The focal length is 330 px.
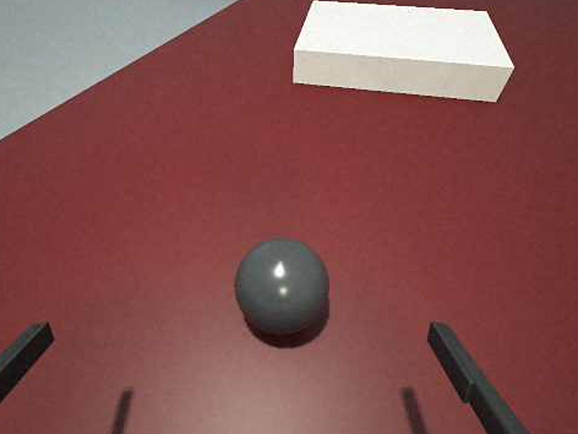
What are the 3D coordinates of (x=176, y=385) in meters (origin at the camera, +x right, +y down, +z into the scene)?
(-0.045, 0.068, 0.132)

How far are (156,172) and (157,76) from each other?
127 millimetres

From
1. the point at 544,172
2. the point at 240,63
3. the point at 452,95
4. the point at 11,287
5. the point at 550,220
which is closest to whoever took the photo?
the point at 11,287

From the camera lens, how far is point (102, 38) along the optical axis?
181.4 centimetres

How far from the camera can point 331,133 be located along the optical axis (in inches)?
9.53

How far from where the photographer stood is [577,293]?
0.532 ft

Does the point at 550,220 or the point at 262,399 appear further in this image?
the point at 550,220

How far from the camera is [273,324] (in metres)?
0.125

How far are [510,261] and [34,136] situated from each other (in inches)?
12.31

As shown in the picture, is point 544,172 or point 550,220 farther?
point 544,172

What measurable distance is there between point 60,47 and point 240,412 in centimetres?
223.1

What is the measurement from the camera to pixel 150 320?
0.150 m

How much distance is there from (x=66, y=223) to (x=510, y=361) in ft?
0.753

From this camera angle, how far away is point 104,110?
0.257 meters

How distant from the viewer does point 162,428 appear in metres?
0.123

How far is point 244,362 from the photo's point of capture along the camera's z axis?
0.455 feet

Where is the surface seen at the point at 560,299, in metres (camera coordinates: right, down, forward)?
(0.127, 0.039, 0.160)
